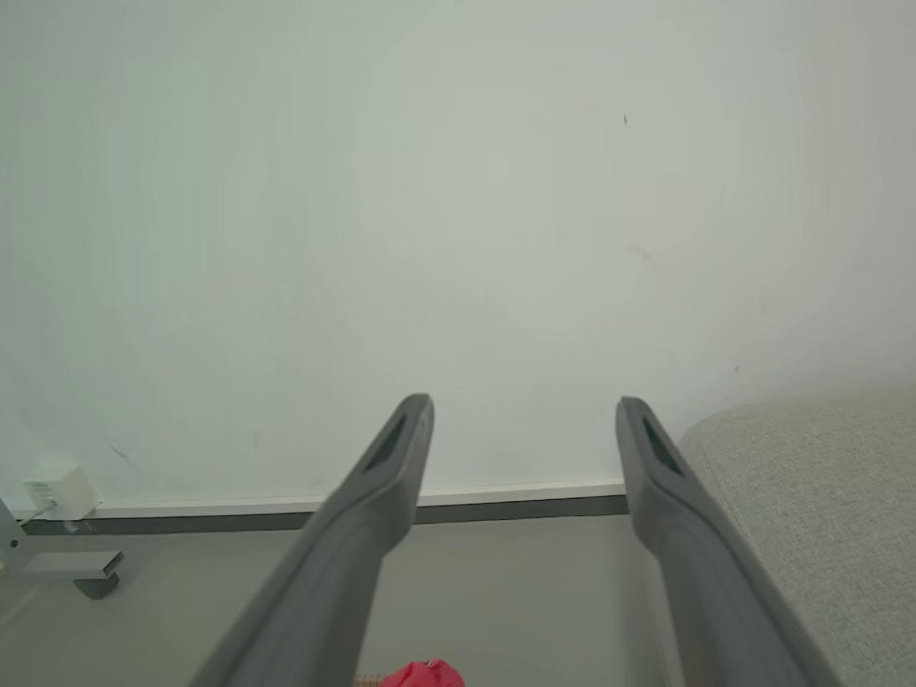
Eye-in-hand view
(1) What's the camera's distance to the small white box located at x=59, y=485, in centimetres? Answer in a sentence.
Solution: From where the picture was taken, the small white box located at x=59, y=485 is about 78.2 centimetres away.
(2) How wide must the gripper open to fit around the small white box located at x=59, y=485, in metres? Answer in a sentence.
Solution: The breadth of the small white box located at x=59, y=485 is about 0.096 metres.
